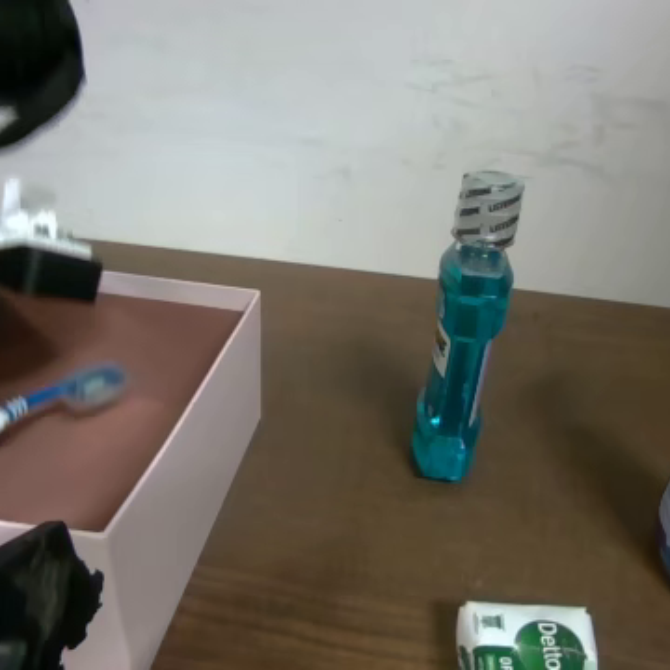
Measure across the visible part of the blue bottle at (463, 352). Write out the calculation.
Actual size: about 17.6 cm
Opposite edges: (443, 478), (492, 171)
Size in pixels = sqrt((492 - 443)^2 + (478 - 171)^2) = 311 px
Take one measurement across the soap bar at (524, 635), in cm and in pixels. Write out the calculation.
Actual size: about 5.4 cm
Opposite edges: (456, 635), (592, 635)
Size in pixels = 592 - 456 = 136 px
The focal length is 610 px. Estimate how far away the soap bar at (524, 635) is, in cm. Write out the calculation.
Distance = focal length * actual size / size in pixels = 610 * 5.4 / 136 = 24.2 cm
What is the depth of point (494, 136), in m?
0.557
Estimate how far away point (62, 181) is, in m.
0.621
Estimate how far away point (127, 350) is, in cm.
38.5
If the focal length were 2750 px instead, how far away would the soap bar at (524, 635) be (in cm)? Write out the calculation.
Distance = focal length * actual size / size in pixels = 2750 * 5.4 / 136 = 109.2 cm
